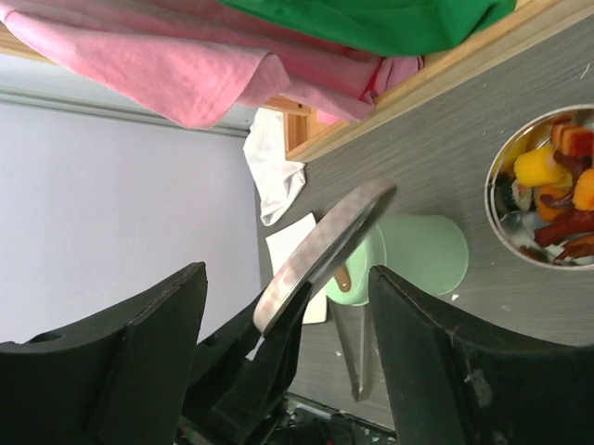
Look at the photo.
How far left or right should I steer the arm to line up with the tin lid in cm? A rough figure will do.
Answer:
3 right
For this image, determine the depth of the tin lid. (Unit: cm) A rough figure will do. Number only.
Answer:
19
